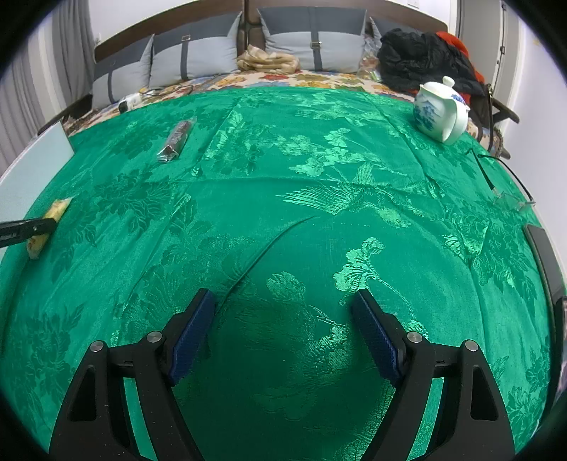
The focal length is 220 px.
[INFO] white-and-blue teapot in view: Y.
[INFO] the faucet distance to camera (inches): Not found.
[INFO] pixel column 219, row 243 camera range (inches): 5.8
